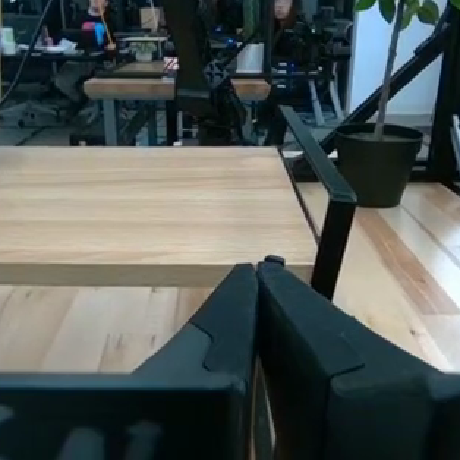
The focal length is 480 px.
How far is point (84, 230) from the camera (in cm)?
22.3
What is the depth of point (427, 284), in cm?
45.7
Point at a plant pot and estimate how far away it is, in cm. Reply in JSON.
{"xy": [378, 166], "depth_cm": 62.3}
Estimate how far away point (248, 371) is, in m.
0.060
